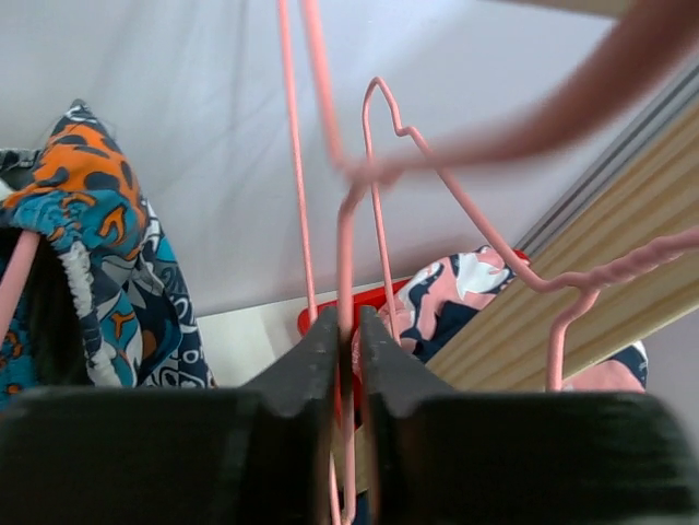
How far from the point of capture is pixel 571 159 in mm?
650

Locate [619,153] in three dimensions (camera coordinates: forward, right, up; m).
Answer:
(0.655, 0.412, 0.167)

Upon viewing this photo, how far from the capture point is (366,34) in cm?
34.4

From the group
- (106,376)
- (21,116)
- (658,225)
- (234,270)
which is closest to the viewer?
(658,225)

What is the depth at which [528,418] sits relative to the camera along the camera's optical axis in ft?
0.108

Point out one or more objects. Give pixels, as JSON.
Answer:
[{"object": "pink hanger", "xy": [347, 219]}]

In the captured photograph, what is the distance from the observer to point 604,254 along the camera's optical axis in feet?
0.502

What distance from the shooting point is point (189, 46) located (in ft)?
0.980

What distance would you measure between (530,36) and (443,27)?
0.107 meters

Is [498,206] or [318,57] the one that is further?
[498,206]

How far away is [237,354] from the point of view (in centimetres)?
58.0

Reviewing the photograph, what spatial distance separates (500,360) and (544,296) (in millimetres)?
45

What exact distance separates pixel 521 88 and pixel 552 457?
513 millimetres

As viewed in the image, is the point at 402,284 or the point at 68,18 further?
the point at 402,284

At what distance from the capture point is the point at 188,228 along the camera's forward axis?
1.482ft

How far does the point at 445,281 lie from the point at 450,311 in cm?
4.5

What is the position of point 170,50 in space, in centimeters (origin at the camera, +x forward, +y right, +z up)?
(29.6, -12.8, 14.7)

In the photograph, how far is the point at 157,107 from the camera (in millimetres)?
328
